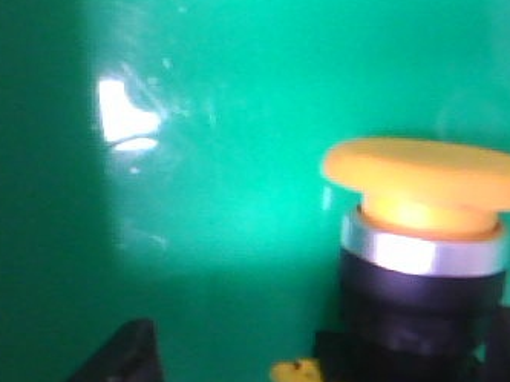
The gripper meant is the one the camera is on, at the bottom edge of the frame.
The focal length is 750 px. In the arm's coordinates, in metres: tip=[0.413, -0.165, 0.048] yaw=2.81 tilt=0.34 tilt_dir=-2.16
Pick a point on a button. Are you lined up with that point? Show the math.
Button: at (429, 276)
Spot straight below the gripper: (330, 373)
Gap right in the image ≈ 0.015 m
Gap up in the image ≈ 0.015 m
Image right, in the arm's axes = (cos(yaw), sin(yaw)) = (cos(2.81), sin(2.81)) = (-0.946, 0.326)
Image up, in the arm's axes = (-sin(yaw), cos(yaw)) = (-0.326, -0.946)
Move = gap right × image right + gap up × image up = 0.015 × (-0.946, 0.326) + 0.015 × (-0.326, -0.946) = (-0.019, -0.009) m
Goal = tip + move = (0.413, -0.165) + (-0.019, -0.009) = (0.394, -0.174) m
Distance to move = √((-0.019)² + (-0.009)²) = 0.021 m
Lined up (within 0.02 m)? 0.021 ≥ 0.02, so no
